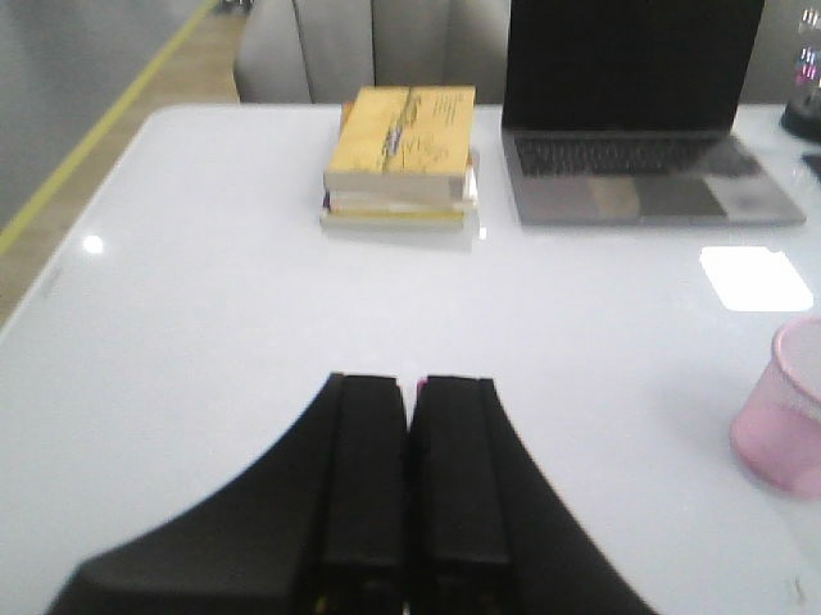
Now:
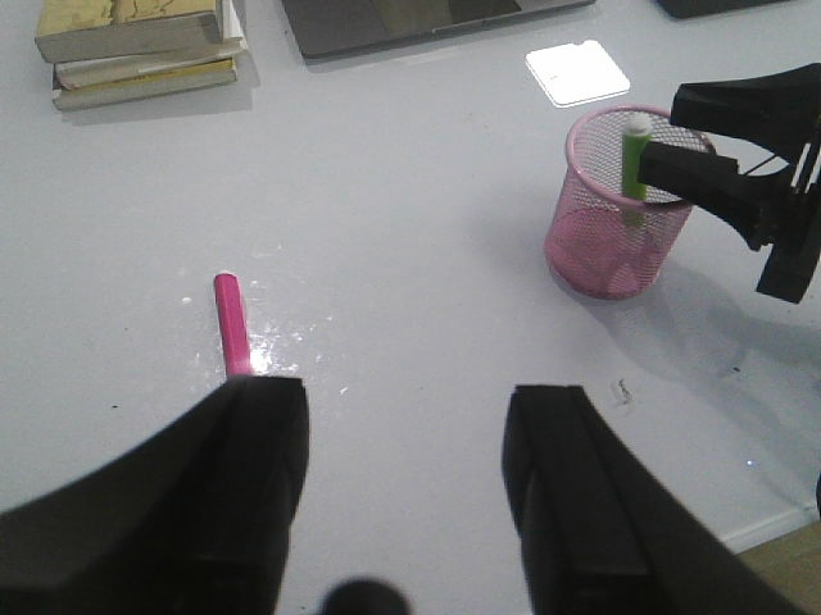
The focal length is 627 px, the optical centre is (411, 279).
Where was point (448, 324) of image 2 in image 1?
[623, 478]
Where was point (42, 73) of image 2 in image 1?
[317, 195]
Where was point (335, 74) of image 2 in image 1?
[545, 239]
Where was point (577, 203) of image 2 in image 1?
[776, 397]
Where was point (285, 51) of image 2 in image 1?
[505, 213]
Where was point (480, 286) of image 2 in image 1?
[659, 451]
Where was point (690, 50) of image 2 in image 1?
out of view
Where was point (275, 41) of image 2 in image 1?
[497, 204]
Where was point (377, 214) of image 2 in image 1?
[567, 363]
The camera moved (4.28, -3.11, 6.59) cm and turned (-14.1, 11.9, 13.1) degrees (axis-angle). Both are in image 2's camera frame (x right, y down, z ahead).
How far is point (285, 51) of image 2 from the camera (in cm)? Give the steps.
In image 1: (505, 213)
Lens distortion: small
Without the rotation = (505, 213) rotated by (14.1, -11.9, -13.1) degrees = (339, 45)
Parallax in x = 339 - 285 = 54 px
Pixels from centre = 339 - 411 = -72 px
Depth = (focal length * move right - pixels from centre * move ahead) / parallax = (627 * 4.28 - (-72) * 6.59) / 54 = (2683.56 - (-474.48)) / 54 = 3158.04 / 54 = 58.5 cm
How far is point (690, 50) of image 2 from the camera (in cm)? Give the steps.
In image 1: out of view, so can't triangulate
Depth by eye: about 59.3 cm
